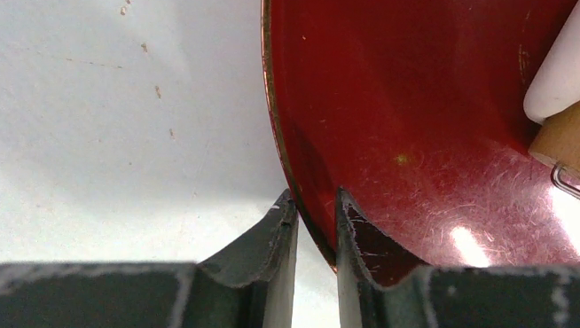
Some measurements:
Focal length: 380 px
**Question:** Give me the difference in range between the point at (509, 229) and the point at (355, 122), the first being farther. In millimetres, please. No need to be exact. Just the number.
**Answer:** 34

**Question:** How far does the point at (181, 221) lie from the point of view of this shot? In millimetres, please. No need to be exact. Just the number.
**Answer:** 147

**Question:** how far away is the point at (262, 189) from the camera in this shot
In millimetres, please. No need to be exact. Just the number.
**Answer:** 151

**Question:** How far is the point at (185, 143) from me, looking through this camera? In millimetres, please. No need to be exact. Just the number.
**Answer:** 139

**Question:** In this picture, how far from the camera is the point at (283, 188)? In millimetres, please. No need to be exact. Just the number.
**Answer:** 153

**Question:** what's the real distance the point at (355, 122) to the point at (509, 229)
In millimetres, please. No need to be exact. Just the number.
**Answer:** 102

